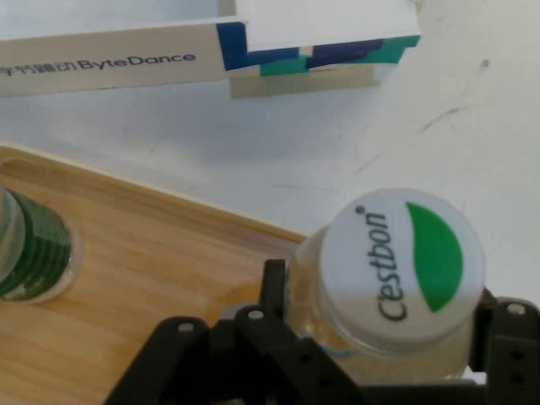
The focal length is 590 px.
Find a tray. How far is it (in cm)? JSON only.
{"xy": [168, 254], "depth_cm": 38.4}
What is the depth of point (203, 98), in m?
0.411
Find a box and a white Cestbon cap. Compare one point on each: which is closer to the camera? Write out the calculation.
Box: at (43, 22), depth ~ 43.0 cm
White Cestbon cap: at (402, 269), depth ~ 13.8 cm
Depths: 13.8 < 43.0
Closer: white Cestbon cap
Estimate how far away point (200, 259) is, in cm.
38.3
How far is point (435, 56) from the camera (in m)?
0.409
